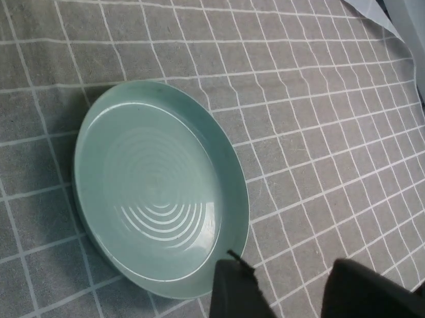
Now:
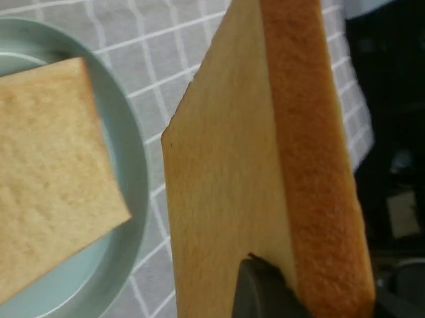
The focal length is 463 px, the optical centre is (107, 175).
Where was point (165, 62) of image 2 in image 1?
[258, 126]
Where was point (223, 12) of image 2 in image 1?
[305, 95]
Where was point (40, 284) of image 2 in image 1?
[163, 265]
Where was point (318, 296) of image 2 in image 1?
on the gripper
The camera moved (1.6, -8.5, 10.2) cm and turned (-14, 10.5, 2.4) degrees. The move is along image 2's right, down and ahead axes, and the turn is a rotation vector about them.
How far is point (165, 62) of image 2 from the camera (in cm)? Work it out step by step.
Same point in image 1: (258, 126)
Lens distortion: small
With the camera's turn undone = (258, 126) rotated by (14, -10.5, -2.4) degrees = (169, 6)
Parallax in y = 6 - 62 = -56 px
Pixels from centre = 6 - 175 = -169 px
Depth = (focal length · move down - pixels from centre · move ahead) / parallax = (463 · (-8.5) - (-169) · 10.2) / (-56) = (-3935.5 - (-1723.8)) / (-56) = -2211.7 / (-56) = 39.5 cm
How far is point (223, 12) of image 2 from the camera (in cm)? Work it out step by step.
Same point in image 1: (305, 95)
Lens distortion: small
With the camera's turn undone = (305, 95) rotated by (14, -10.5, -2.4) degrees = (216, -27)
Parallax in y = -27 - 12 = -39 px
Pixels from centre = -27 - 175 = -202 px
Depth = (focal length · move down - pixels from centre · move ahead) / parallax = (463 · (-8.5) - (-202) · 10.2) / (-39) = (-3935.5 - (-2060.4)) / (-39) = -1875.1 / (-39) = 48.1 cm
